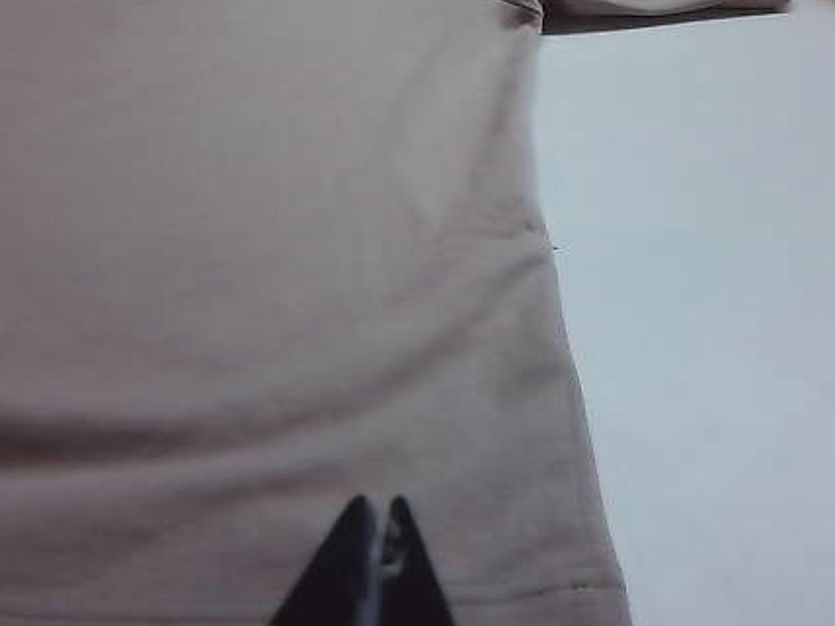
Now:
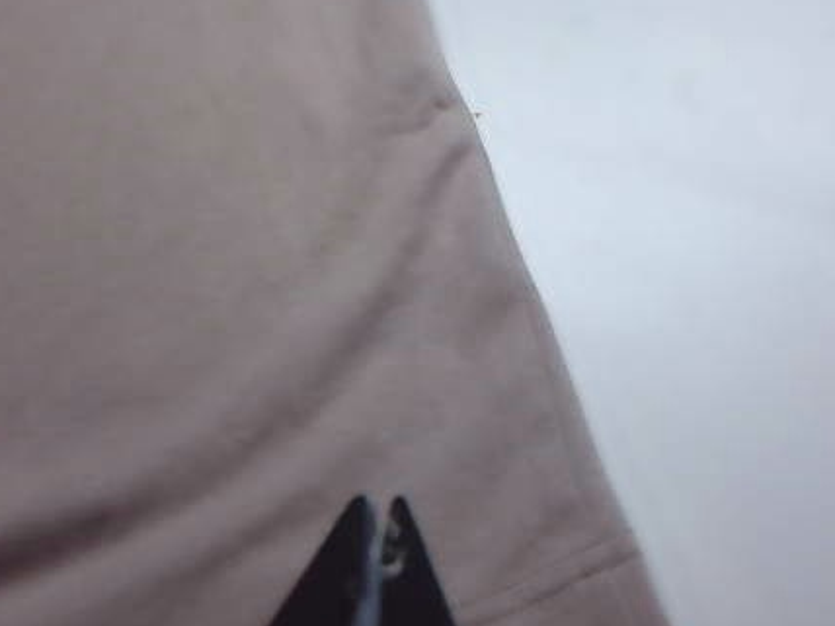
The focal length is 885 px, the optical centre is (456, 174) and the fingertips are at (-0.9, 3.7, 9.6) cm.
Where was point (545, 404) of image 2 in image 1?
[564, 453]
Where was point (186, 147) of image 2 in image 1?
[302, 204]
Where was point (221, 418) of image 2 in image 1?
[273, 392]
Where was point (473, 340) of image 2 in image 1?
[511, 393]
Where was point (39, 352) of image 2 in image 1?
[128, 308]
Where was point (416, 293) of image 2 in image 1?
[470, 349]
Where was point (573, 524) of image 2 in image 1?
[570, 545]
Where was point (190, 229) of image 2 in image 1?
[285, 259]
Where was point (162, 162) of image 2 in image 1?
[278, 209]
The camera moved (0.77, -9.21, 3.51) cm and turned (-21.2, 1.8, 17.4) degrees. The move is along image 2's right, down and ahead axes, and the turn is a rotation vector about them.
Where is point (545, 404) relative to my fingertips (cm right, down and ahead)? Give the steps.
In image 1: (564, 453)
Lens distortion: small
With the camera's turn undone = (564, 453) rotated by (21.2, -1.8, -17.4) degrees = (559, 83)
Disparity in y = 83 - 404 = -321 px
Pixels from centre = 83 - 174 = -91 px
Depth = (focal length * move down - pixels from centre * move ahead) / disparity = (885 * (-9.21) - (-91) * 3.51) / (-321) = (-8150.85 - (-319.41)) / (-321) = -7831.44 / (-321) = 24.4 cm
Right of the camera = (x - centre x) * depth / focal length = (545 - 456) * 24.4 / 885 = 2.5 cm
Down from the camera = (y - centre y) * depth / focal length = (404 - 174) * 24.4 / 885 = 6.3 cm
From the fingertips = (right, down, depth) - fingertips = (2.5, 6.3, 24.4) - (-0.9, 3.7, 9.6) = (3.4, 2.6, 14.8) cm
If I closed now, would that point be between the fingertips? no
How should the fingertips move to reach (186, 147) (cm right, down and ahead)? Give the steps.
In image 1: (302, 204)
Lens distortion: small
With the camera's turn undone = (302, 204) rotated by (21.2, -1.8, -17.4) degrees = (231, -77)
Disparity in y = -77 - 147 = -224 px
Pixels from centre = -77 - 174 = -251 px
Depth = (focal length * move down - pixels from centre * move ahead) / disparity = (885 * (-9.21) - (-251) * 3.51) / (-224) = (-8150.85 - (-881.01)) / (-224) = -7269.84 / (-224) = 32.5 cm
Right of the camera = (x - centre x) * depth / focal length = (186 - 456) * 32.5 / 885 = -9.9 cm
Down from the camera = (y - centre y) * depth / focal length = (147 - 174) * 32.5 / 885 = -1.0 cm
From the fingertips = (right, down, depth) - fingertips = (-9.9, -1.0, 32.5) - (-0.9, 3.7, 9.6) = (-9.0, -4.7, 22.9) cm
If I closed now, would that point be between the fingertips? no
